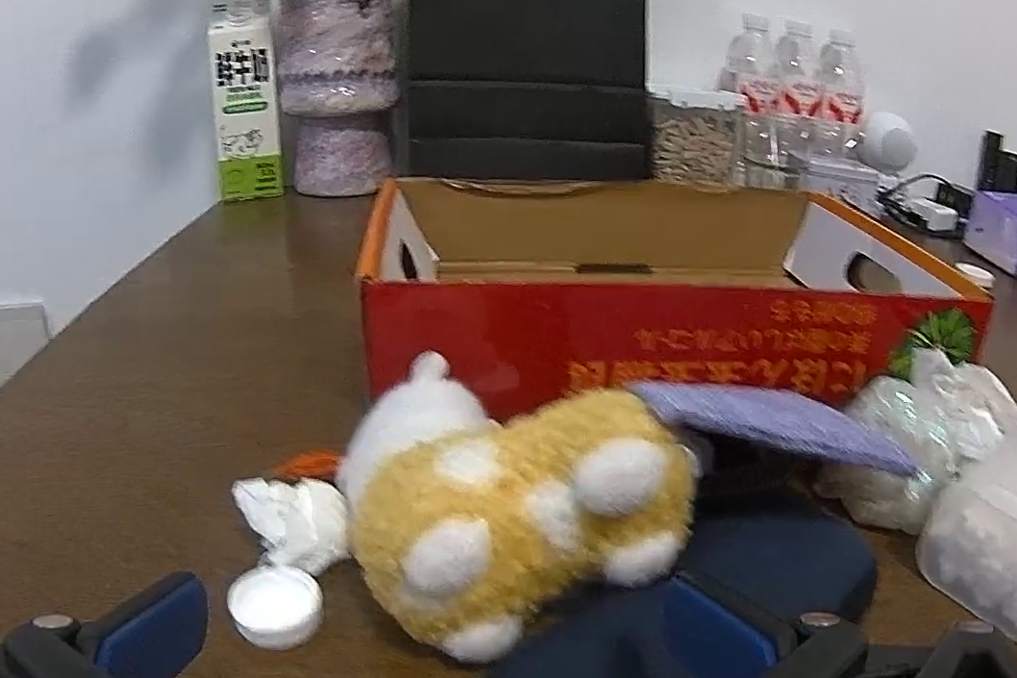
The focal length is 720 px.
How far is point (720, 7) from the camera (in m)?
0.74
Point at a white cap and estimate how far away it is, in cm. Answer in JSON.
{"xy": [274, 605], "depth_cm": 22.2}
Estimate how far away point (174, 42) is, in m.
0.79
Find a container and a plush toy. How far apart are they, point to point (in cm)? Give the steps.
Container: pixel (695, 127), depth ≈ 71.3 cm
Plush toy: pixel (477, 518), depth ≈ 19.0 cm
Difference across the image ≈ 42.9 cm
Depth difference = 71.3 - 19.0 = 52.3 cm
Straight-line distance = √(difference across the image² + depth difference²) = √(42.9² + 52.3²) = 67.6 cm
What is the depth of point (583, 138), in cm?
72.4
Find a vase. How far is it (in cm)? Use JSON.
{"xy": [337, 80], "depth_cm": 70.2}
